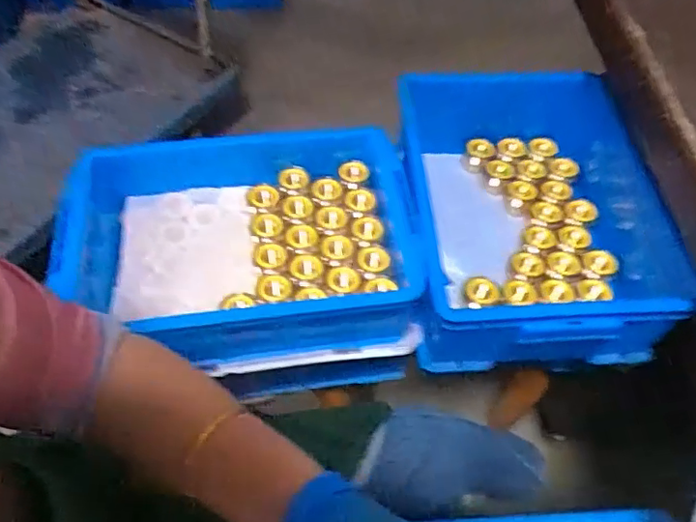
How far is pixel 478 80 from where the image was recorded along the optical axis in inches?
26.05

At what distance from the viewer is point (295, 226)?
619mm

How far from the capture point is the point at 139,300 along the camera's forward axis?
0.587 metres

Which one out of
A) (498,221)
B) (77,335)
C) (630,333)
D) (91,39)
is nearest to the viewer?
(77,335)

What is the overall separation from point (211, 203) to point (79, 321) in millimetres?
318

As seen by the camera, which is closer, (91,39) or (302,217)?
(302,217)

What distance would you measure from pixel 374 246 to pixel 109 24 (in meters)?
1.219

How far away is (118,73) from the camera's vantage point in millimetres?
1381

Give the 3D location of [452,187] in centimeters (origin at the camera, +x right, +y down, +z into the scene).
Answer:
(14.1, -10.0, 75.2)

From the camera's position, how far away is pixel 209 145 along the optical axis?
2.070 feet

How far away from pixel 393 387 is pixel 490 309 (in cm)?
38.1

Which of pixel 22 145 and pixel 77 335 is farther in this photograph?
pixel 22 145

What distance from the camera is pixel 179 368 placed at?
372mm

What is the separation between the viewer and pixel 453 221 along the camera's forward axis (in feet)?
2.450

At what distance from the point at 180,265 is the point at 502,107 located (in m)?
0.436

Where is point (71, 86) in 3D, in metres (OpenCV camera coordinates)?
(-0.663, -0.418, 1.338)

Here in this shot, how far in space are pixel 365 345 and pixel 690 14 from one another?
57.7 centimetres

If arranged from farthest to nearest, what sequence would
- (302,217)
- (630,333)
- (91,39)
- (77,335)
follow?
(91,39)
(302,217)
(630,333)
(77,335)

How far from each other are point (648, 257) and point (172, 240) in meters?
0.546

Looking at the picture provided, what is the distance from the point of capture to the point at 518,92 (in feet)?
2.219

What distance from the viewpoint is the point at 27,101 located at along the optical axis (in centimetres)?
131.1

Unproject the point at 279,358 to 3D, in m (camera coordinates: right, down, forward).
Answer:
(-0.072, 0.102, 0.587)

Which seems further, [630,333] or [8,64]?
[8,64]
